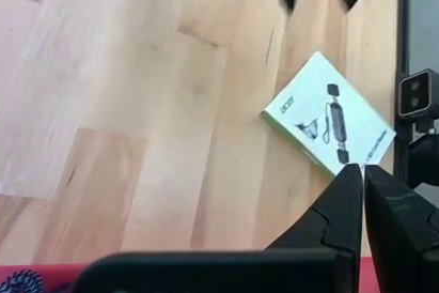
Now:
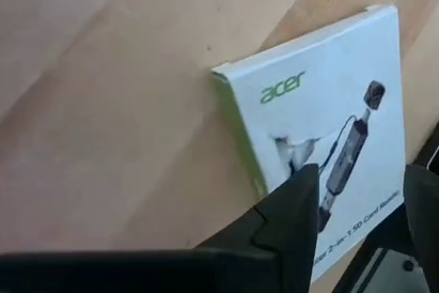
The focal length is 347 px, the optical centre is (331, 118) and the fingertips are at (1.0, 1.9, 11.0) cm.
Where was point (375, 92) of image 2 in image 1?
[332, 88]
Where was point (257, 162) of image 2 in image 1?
[297, 140]
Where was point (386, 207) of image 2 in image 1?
[383, 141]
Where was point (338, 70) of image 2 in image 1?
[307, 87]
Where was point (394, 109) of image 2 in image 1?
[350, 91]
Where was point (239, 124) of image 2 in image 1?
[281, 127]
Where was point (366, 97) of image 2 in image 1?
[329, 92]
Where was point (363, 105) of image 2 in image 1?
[329, 96]
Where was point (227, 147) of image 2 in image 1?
[283, 142]
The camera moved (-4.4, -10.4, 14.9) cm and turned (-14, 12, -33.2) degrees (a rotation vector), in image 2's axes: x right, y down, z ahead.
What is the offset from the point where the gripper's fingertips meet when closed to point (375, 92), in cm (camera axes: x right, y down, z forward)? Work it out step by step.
Same point in image 1: (332, 88)
Lens distortion: small
Corrected for the turn = (332, 88) rotated by (14, -12, 33.2) degrees = (303, -13)
Shift in y = -13 - 92 = -105 px
Pixels from centre = -13 - 118 = -131 px
Depth = (focal length * move down - pixels from centre * move ahead) / shift = (347 * (-10.4) - (-131) * 14.9) / (-105) = (-3608.8 - (-1951.9)) / (-105) = -1656.9 / (-105) = 15.8 cm
Right of the camera = (x - centre x) * depth / focal length = (375 - 331) * 15.8 / 347 = 2.0 cm
Down from the camera = (y - centre y) * depth / focal length = (92 - 118) * 15.8 / 347 = -1.2 cm
Offset = (right, down, depth) - fingertips = (2.0, -1.2, 15.8) - (1.0, 1.9, 11.0) = (1.0, -3.1, 4.8) cm
Between the fingers? no
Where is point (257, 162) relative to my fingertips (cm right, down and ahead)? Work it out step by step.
Same point in image 1: (297, 140)
Lens distortion: small
Corrected for the turn = (297, 140) rotated by (14, -12, 33.2) degrees = (241, 12)
Shift in y = 12 - 162 = -150 px
Pixels from centre = 12 - 118 = -106 px
Depth = (focal length * move down - pixels from centre * move ahead) / shift = (347 * (-10.4) - (-106) * 14.9) / (-150) = (-3608.8 - (-1579.4)) / (-150) = -2029.4 / (-150) = 13.5 cm
Right of the camera = (x - centre x) * depth / focal length = (257 - 331) * 13.5 / 347 = -2.9 cm
Down from the camera = (y - centre y) * depth / focal length = (162 - 118) * 13.5 / 347 = 1.7 cm
Offset = (right, down, depth) - fingertips = (-2.9, 1.7, 13.5) - (1.0, 1.9, 11.0) = (-3.9, -0.2, 2.5) cm
Between the fingers? no
